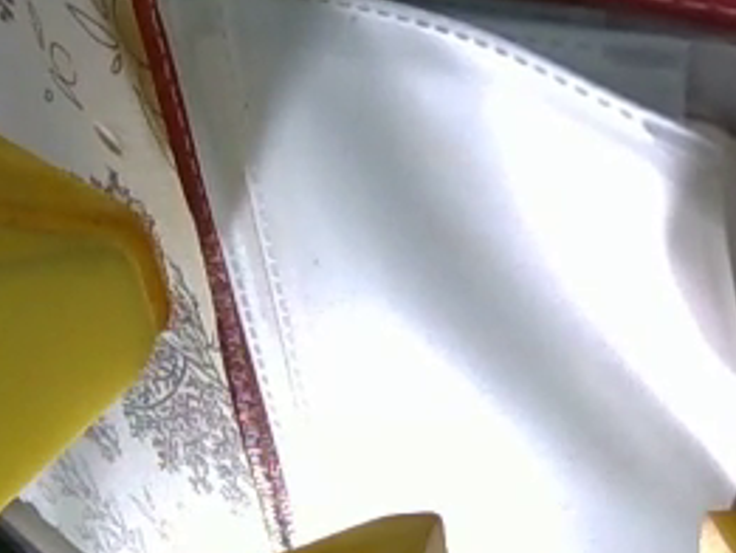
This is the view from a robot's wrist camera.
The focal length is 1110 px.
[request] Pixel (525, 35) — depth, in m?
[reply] 0.082 m
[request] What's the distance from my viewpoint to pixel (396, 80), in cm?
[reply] 9.5 cm
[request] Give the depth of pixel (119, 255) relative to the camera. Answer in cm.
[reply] 12.6 cm
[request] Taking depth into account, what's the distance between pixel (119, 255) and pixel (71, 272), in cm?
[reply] 0.6 cm
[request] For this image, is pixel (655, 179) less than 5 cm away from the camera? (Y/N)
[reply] N
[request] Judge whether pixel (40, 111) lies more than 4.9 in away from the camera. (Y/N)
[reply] Y
